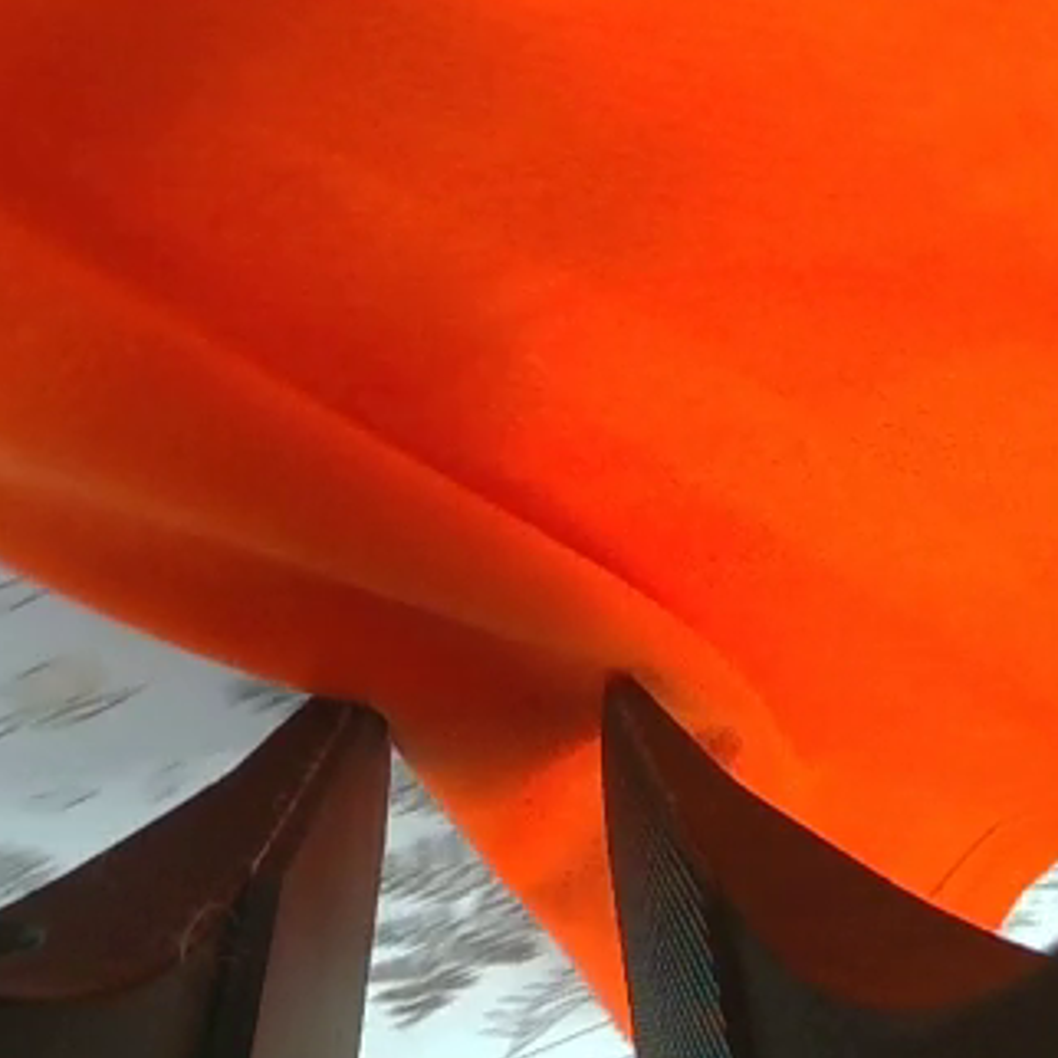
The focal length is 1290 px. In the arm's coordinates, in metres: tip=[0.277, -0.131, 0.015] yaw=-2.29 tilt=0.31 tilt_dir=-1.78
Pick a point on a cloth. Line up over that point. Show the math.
Cloth: at (885, 254)
Where the gripper would land: (484, 703)
Error right in the image ≈ 0.043 m
Error up in the image ≈ 0.050 m
Image right, in the arm's axes = (cos(yaw), sin(yaw)) = (cos(-2.29), sin(-2.29)) = (-0.659, -0.752)
Image up, in the arm's axes = (-sin(yaw), cos(yaw)) = (0.752, -0.659)
Move = error right × image right + error up × image up = 0.043 × (-0.659, -0.752) + 0.050 × (0.752, -0.659) = (0.009, -0.065) m
Target = tip + move = (0.277, -0.131) + (0.009, -0.065) = (0.286, -0.196) m
Length of the move = √(0.009² + (-0.065)²) = 0.066 m
Lined up before the move (within 0.02 m)? 0.066 ≥ 0.02, so no
